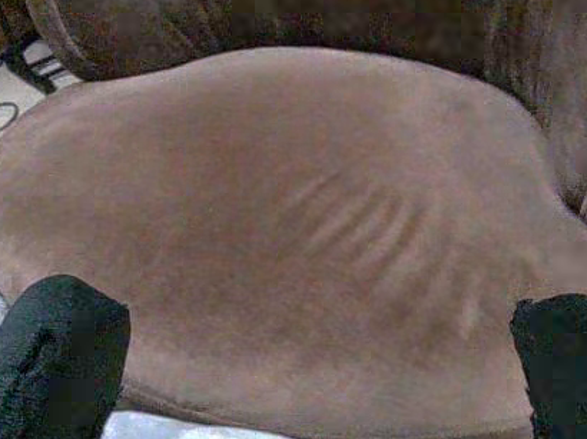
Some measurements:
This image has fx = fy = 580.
3D distance between the point at column 530, row 278 and the point at column 466, row 319:
6.3 cm
closest to lens, the point at column 43, row 425 or the point at column 249, row 343:
The point at column 43, row 425
the point at column 530, row 278 observed depth:
41.5 cm
straight-line distance the point at column 43, row 425 to the point at column 255, row 346:
33.1 cm
